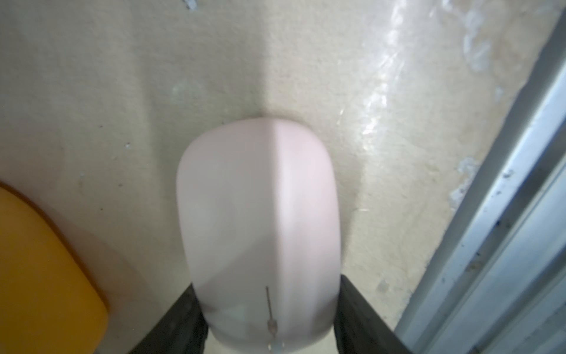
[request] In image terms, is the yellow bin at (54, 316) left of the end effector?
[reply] yes
